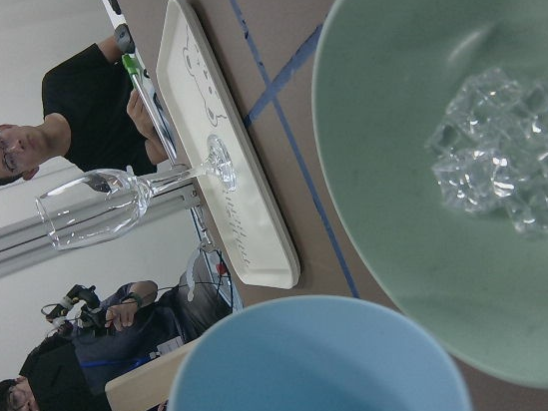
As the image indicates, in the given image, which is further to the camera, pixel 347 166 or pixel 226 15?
pixel 226 15

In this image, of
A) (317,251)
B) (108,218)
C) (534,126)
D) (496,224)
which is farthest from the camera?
(108,218)

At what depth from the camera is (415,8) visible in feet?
0.508

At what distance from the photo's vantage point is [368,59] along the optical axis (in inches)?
7.01

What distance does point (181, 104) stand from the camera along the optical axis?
61.7 centimetres

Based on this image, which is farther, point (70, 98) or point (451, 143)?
point (70, 98)

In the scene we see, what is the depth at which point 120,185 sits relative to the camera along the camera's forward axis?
481 mm

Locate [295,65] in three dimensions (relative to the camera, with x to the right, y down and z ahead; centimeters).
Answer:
(1.5, -9.5, 31.2)

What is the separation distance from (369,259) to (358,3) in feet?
0.344

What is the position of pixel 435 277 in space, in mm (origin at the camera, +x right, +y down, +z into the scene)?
(68, 30, 194)

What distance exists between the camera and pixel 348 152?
20.2cm

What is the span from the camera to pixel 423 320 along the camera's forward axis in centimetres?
18.4

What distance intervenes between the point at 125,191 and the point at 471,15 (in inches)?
15.64

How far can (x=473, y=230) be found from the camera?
195 millimetres

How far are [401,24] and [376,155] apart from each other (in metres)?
0.059

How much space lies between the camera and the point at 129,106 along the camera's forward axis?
4.589 ft

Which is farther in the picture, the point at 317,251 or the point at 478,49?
the point at 317,251

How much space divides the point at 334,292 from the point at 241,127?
172mm

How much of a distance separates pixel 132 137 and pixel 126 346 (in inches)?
29.42

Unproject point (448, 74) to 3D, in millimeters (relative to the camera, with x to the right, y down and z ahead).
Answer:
(69, -52, 182)

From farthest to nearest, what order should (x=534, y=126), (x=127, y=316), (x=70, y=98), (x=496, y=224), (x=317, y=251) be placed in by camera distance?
(x=70, y=98) > (x=127, y=316) > (x=317, y=251) > (x=496, y=224) > (x=534, y=126)

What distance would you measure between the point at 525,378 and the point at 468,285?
50 mm

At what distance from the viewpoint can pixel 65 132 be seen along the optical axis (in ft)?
5.389
